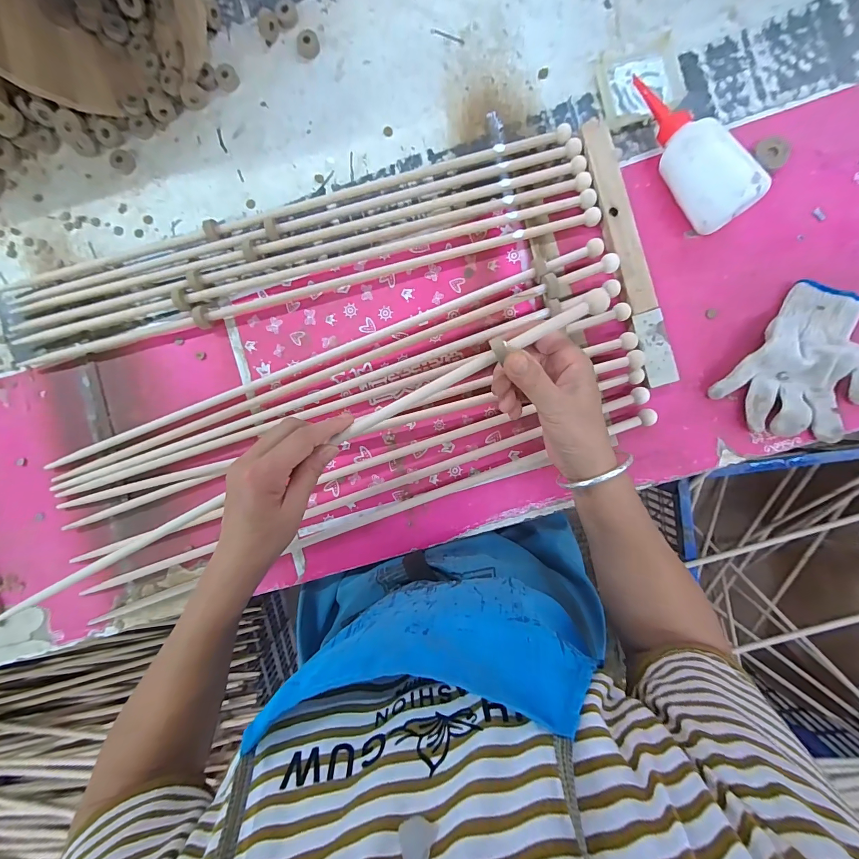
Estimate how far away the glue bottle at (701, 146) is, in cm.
37.3
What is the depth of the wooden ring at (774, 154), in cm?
38.9
